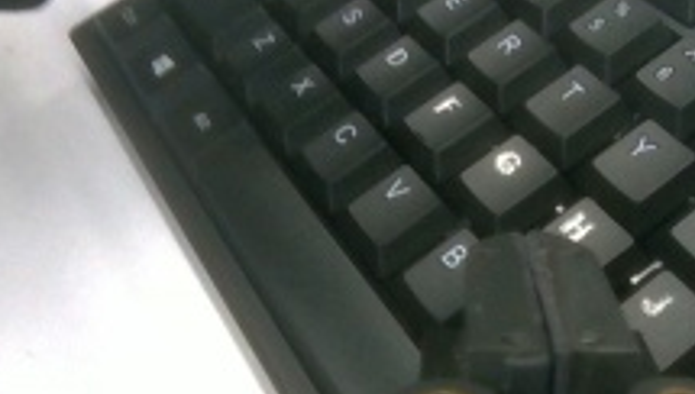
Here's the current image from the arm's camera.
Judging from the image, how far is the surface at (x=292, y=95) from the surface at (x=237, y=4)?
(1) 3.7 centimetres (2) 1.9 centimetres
1
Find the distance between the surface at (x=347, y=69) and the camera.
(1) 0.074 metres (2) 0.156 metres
2
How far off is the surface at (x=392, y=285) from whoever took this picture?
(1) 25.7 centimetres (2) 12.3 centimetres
2
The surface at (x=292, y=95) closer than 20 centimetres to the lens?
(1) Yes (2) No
1
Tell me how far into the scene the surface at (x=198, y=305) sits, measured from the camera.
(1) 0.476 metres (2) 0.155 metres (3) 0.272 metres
2
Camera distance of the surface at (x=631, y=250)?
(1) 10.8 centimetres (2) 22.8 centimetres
1
